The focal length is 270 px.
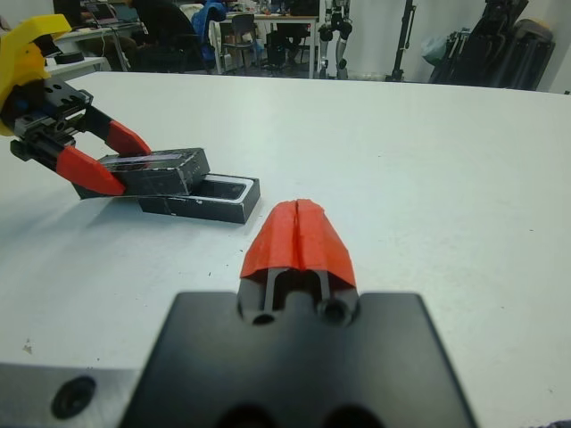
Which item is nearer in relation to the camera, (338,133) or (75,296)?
(75,296)

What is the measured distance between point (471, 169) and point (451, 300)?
0.20 m

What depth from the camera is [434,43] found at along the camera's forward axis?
250.7cm

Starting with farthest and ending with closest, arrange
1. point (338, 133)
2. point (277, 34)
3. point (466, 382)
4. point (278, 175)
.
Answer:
point (277, 34) → point (338, 133) → point (278, 175) → point (466, 382)

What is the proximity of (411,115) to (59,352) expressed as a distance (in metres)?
0.52

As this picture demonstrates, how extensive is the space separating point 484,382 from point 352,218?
0.15m

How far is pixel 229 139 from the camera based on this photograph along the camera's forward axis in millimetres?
383

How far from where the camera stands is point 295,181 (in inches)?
11.49

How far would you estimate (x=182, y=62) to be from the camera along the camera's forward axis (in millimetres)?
2259

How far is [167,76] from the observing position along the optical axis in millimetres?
698

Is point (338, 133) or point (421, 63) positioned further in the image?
point (421, 63)

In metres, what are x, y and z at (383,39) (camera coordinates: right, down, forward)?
(1.009, -2.174, 3.003)

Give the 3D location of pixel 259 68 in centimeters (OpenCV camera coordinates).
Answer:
(-47.0, -218.6, 356.5)

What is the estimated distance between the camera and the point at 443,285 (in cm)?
18.6

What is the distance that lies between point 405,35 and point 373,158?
2.89m

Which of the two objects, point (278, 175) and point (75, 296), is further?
point (278, 175)

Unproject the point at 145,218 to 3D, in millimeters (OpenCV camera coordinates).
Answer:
(-138, -12, 248)

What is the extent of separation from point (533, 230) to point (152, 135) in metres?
0.47

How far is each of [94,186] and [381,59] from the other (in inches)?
146.61

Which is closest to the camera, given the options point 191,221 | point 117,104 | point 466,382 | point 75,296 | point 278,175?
point 466,382

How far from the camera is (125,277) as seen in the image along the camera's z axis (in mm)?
194

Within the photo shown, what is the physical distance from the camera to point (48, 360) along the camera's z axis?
14.8cm

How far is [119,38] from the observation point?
2.61 m
